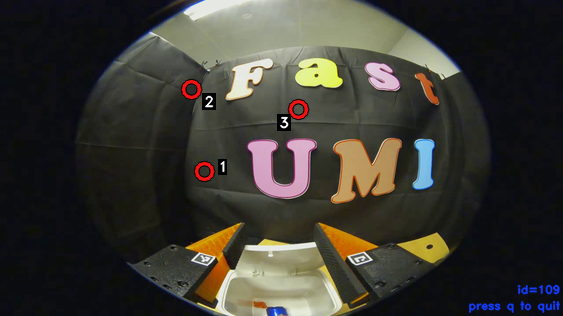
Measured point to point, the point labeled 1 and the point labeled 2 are 0.586 meters apart.
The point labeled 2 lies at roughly 0.620 meters from the camera.
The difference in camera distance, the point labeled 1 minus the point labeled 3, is 0.105 meters.
